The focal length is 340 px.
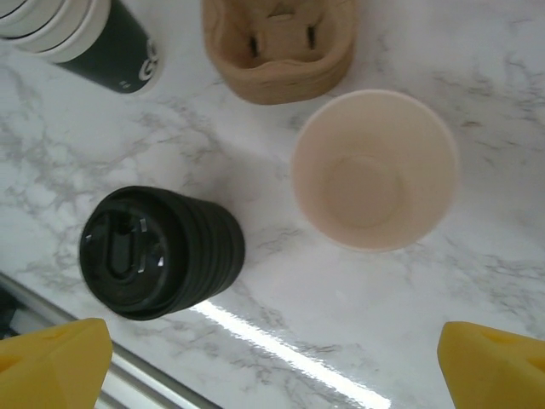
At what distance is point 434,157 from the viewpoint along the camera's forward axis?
183 millimetres

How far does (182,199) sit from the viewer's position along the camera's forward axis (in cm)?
22.8

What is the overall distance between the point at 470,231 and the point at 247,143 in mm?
202

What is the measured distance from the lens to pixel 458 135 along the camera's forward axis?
0.271m

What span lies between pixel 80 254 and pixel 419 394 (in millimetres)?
274

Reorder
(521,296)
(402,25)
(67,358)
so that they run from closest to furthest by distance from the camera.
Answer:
(67,358) → (521,296) → (402,25)

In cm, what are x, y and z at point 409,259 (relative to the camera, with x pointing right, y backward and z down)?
(11.2, -27.4, 4.3)

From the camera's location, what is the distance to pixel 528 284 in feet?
0.832

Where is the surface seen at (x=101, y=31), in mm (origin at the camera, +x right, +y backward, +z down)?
(-126, -245, -129)

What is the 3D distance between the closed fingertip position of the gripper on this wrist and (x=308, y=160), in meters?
0.140

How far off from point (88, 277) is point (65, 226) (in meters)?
0.165

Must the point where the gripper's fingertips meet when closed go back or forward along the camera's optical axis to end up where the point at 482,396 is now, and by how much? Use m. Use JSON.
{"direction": "back", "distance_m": 0.018}

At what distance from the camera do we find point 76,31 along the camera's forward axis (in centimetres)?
22.9

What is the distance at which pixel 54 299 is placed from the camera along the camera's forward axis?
0.346 metres

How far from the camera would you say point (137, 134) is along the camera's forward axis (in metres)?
0.337

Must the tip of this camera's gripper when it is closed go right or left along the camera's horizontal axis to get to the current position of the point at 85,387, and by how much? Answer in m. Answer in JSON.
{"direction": "left", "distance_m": 0.047}

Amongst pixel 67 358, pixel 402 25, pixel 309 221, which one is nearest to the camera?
pixel 67 358

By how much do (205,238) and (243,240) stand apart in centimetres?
7.9

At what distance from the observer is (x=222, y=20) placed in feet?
0.782

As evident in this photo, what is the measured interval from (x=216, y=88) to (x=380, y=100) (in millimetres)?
186

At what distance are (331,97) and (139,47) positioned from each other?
17.5 cm

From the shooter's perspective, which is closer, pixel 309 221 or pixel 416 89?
pixel 309 221

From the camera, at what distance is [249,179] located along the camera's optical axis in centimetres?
30.8

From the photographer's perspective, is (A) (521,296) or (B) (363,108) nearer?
(B) (363,108)

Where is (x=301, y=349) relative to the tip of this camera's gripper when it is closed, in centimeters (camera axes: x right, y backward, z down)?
(2.4, -19.4, 8.6)

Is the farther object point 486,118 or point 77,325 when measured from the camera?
point 486,118

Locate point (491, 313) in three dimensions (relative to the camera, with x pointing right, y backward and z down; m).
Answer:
(0.170, -0.258, 0.082)
